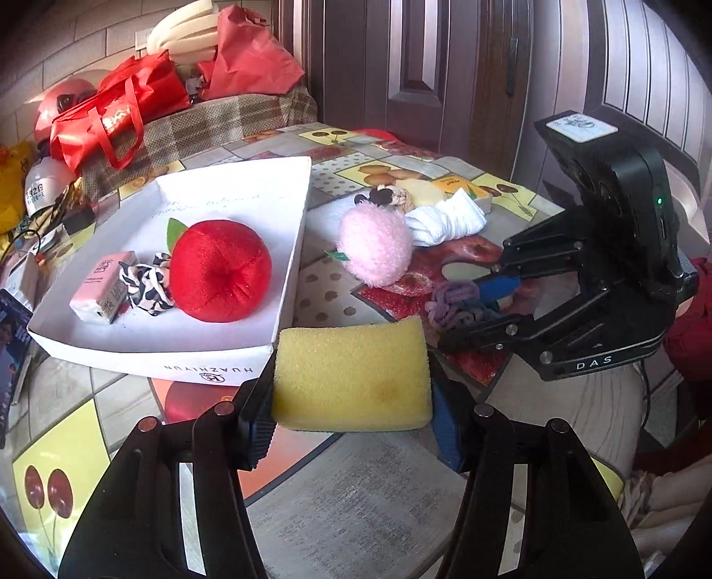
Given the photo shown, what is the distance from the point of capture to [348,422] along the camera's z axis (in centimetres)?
8.4

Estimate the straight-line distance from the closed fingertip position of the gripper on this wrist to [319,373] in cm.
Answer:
4.0

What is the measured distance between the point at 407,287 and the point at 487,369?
86mm

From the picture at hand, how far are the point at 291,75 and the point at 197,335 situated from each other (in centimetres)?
76.3

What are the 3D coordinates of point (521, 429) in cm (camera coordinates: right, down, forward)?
(5.4, 4.4, 6.7)

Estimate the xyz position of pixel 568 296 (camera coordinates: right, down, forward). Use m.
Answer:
(0.212, 0.004, 0.208)

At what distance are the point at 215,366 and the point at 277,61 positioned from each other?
2.669 ft

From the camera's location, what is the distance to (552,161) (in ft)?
1.572

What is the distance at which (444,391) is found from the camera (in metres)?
0.086

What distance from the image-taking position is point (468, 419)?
0.072 m

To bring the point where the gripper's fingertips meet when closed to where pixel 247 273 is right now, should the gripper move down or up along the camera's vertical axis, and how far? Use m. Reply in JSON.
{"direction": "up", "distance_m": 0.046}

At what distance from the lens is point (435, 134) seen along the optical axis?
702 millimetres

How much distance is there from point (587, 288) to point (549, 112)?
615 mm

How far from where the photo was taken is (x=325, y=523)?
94 mm

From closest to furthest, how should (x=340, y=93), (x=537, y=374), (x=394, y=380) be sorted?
(x=394, y=380) < (x=537, y=374) < (x=340, y=93)

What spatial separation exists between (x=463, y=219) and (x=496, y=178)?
253 millimetres

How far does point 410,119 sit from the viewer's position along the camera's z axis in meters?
0.737

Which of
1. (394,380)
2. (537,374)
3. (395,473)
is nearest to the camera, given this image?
(394,380)

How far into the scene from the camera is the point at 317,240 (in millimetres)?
255

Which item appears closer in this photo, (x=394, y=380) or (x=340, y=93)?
(x=394, y=380)

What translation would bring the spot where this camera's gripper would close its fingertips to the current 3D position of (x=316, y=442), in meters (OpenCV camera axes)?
(-0.018, 0.043, -0.004)

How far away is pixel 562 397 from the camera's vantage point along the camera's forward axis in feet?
0.450

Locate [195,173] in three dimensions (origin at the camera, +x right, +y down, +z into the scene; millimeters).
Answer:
(-226, -170, 322)

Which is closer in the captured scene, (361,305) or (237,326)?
(237,326)

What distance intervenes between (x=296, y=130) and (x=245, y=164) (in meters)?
0.350

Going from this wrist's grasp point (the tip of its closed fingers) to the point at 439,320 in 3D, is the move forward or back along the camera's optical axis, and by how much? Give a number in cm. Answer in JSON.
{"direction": "forward", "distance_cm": 3.6}

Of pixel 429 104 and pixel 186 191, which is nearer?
pixel 186 191
